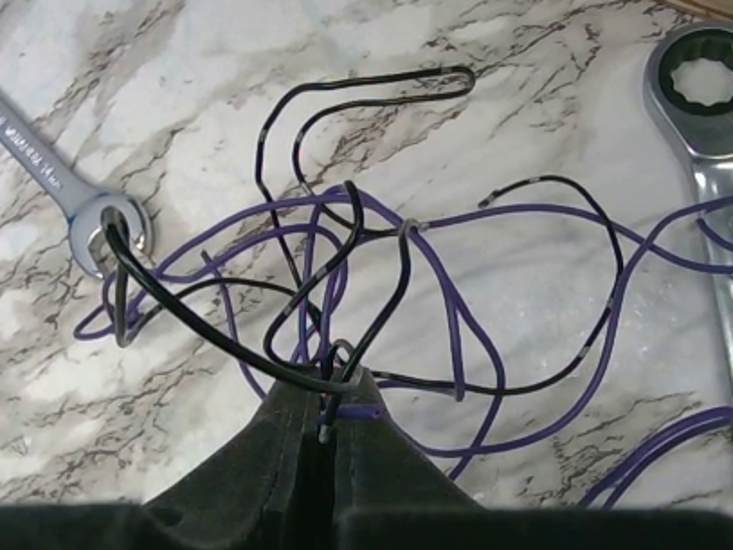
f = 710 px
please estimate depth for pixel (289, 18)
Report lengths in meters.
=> 0.242 meters
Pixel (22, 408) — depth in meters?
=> 0.233 meters
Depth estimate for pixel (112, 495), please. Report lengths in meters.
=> 0.218 meters
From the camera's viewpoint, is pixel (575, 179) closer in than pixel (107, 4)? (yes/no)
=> yes
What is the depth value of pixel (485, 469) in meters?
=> 0.193 meters
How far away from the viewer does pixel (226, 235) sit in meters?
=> 0.229 meters
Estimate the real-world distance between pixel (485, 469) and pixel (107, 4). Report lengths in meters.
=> 0.214 meters
